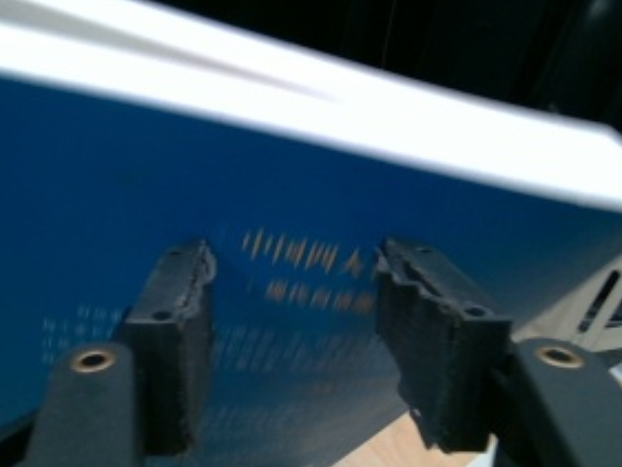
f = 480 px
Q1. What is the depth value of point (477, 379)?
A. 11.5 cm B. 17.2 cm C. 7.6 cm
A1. C. 7.6 cm

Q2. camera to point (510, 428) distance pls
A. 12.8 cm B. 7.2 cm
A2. B. 7.2 cm

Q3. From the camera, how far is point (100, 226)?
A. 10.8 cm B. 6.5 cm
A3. A. 10.8 cm

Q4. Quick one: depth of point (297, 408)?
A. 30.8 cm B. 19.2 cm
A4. B. 19.2 cm

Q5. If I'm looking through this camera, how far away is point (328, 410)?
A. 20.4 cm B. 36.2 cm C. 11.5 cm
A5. A. 20.4 cm

